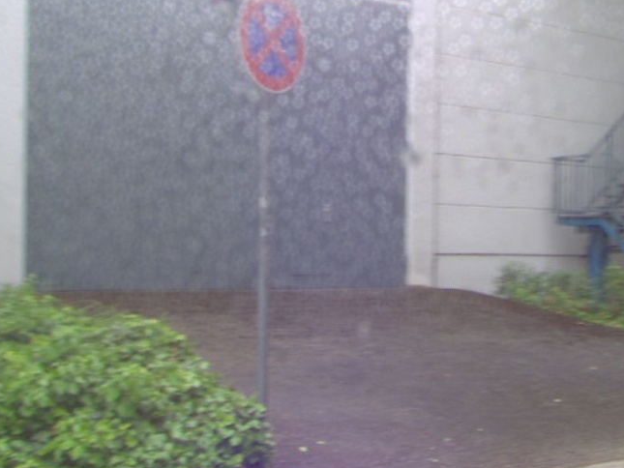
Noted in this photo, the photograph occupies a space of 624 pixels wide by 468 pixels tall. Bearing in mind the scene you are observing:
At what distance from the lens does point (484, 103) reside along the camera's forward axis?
1532 centimetres

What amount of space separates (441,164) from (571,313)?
3.29 m

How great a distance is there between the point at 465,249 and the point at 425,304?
319 cm

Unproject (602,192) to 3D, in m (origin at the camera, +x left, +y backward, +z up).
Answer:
(-5.13, -16.60, 0.70)

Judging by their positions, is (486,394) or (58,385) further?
(486,394)

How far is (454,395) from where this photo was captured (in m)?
7.72

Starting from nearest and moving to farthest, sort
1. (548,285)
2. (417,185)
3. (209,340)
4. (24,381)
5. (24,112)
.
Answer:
(24,381)
(209,340)
(24,112)
(548,285)
(417,185)

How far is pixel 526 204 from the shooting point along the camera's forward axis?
1587cm

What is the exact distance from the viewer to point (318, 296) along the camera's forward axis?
40.0ft

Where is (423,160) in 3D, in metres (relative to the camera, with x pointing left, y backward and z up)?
(-1.72, -14.56, 1.08)

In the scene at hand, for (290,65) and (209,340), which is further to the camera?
(209,340)

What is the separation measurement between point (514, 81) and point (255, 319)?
24.8ft

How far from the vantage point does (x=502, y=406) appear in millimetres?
7537

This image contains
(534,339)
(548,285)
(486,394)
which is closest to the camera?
(486,394)

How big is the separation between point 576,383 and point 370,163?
6.27m

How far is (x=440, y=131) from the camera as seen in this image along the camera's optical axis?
14863 millimetres

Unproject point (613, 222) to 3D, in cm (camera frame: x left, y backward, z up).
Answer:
(-483, -1506, 17)

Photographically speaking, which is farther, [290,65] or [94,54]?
[94,54]

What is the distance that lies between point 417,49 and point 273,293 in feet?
15.5

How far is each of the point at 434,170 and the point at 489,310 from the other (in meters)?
3.29

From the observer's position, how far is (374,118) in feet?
46.6

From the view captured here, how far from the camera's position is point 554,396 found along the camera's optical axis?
7.97 m

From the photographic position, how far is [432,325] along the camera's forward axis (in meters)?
10.7
